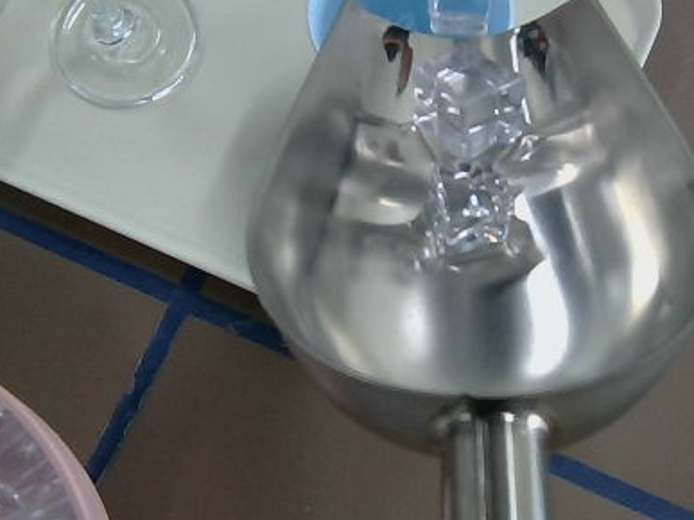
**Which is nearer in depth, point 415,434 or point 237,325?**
point 415,434

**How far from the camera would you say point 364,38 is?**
approx. 8 inches

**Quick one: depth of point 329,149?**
approx. 7 inches

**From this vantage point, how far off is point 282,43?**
approx. 16 inches

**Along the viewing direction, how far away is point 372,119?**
approx. 7 inches

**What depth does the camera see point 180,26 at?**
approx. 16 inches

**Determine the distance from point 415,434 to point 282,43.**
approx. 12 inches

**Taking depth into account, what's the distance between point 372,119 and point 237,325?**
approx. 8 inches

